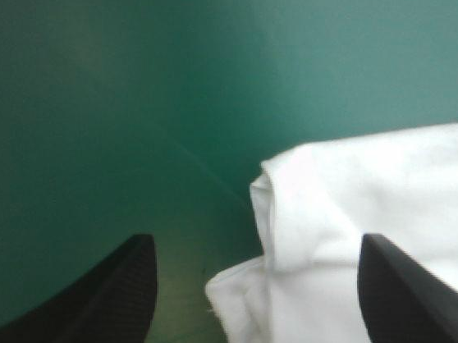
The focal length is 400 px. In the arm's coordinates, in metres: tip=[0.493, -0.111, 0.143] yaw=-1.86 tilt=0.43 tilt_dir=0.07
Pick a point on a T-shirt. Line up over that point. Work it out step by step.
T-shirt: at (407, 185)
Going straight down, the gripper lands at: (282, 230)
Gap right in the image ≈ 0.053 m
Gap up in the image ≈ 0.020 m
Image right, in the arm's axes = (cos(yaw), sin(yaw)) = (cos(-1.86), sin(-1.86)) = (-0.285, -0.958)
Image up, in the arm's axes = (-sin(yaw), cos(yaw)) = (0.958, -0.285)
Move = gap right · image right + gap up · image up = 0.053 · (-0.285, -0.958) + 0.020 · (0.958, -0.285) = (0.004, -0.056) m
Target = tip + move = (0.493, -0.111) + (0.004, -0.056) = (0.497, -0.167) m
Distance to move = √(0.004² + (-0.056)²) = 0.056 m
Already lined up (within 0.02 m)? 0.056 ≥ 0.02, so no
